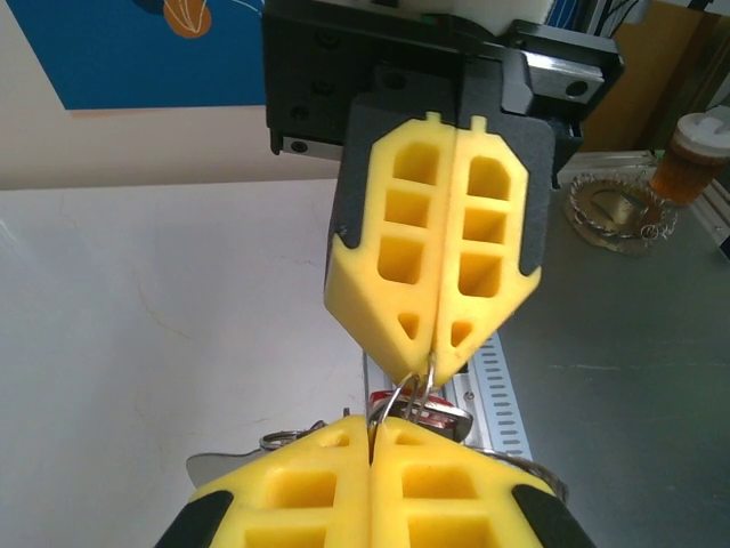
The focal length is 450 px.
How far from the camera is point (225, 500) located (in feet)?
0.208

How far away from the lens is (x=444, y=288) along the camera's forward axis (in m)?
0.104

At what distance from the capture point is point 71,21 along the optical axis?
0.606m

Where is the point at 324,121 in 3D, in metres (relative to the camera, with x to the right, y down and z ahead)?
(-0.013, -0.047, 0.138)

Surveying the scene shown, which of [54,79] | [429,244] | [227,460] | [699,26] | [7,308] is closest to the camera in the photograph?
[429,244]

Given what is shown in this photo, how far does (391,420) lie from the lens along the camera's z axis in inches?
3.41

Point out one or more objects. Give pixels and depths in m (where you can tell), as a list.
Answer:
- keys (445,419): 0.111 m
- keyring (402,394)

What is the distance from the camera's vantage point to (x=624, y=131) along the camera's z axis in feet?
3.310

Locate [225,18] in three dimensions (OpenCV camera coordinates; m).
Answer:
(-0.193, -0.350, 0.611)

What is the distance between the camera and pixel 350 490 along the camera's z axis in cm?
6.5

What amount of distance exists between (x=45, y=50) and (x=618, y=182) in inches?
36.04

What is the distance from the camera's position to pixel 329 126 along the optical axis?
140 mm

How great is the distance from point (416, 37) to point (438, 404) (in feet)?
0.304

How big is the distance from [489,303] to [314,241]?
1.952ft

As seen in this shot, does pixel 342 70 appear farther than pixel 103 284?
No

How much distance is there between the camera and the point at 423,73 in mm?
119

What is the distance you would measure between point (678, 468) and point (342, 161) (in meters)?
0.550

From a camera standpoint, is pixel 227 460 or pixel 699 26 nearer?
pixel 227 460
